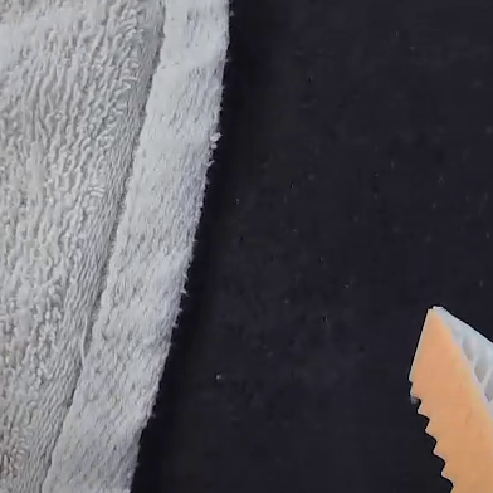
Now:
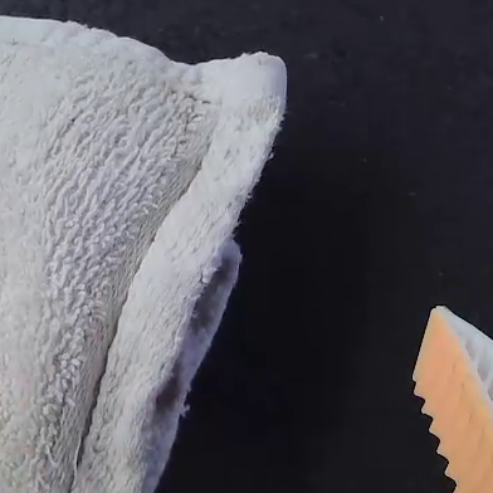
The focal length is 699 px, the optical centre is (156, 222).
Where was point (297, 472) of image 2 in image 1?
out of view
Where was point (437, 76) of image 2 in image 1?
out of view
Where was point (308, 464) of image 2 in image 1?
out of view
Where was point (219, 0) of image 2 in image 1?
out of view
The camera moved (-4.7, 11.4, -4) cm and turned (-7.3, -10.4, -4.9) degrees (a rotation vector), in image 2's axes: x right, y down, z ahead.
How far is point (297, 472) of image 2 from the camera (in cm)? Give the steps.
Same point in image 1: out of view, so can't triangulate
Estimated depth ≈ 14.8 cm
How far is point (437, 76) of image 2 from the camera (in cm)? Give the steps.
Same point in image 1: out of view, so can't triangulate
Estimated depth ≈ 15.2 cm
